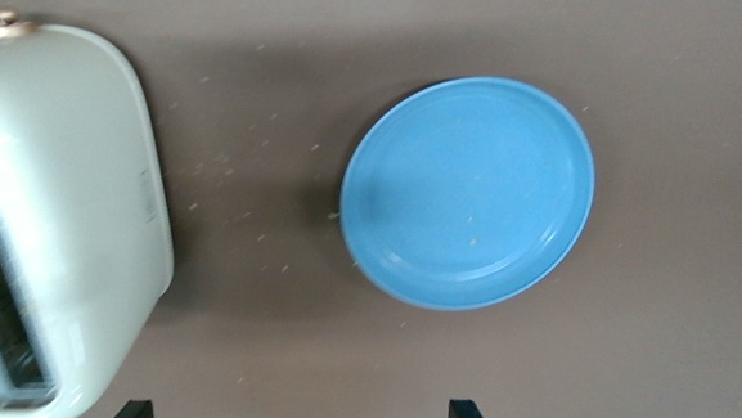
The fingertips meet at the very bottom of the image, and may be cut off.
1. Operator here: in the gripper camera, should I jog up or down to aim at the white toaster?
up
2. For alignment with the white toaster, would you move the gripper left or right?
left
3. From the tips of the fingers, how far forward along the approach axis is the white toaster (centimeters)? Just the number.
9.2
